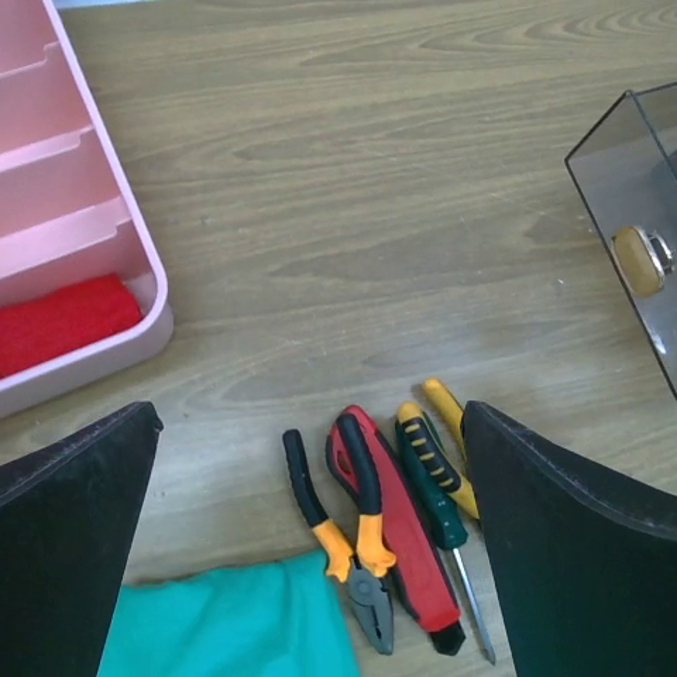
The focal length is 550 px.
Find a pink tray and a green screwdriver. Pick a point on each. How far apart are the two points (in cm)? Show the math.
Pink tray: at (13, 208), depth ≈ 33.9 cm
Green screwdriver: at (446, 528), depth ≈ 33.4 cm
Difference across the image ≈ 33.1 cm
Depth difference = 33.9 − 33.4 = 0.5 cm
Total distance = √(difference across the image² + depth difference²) = √(33.1² + 0.5²) = 33.1 cm
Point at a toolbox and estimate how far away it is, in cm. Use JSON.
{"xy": [672, 177], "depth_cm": 26.3}
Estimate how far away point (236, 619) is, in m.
0.297
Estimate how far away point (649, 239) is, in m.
0.281
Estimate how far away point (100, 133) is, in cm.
29.8
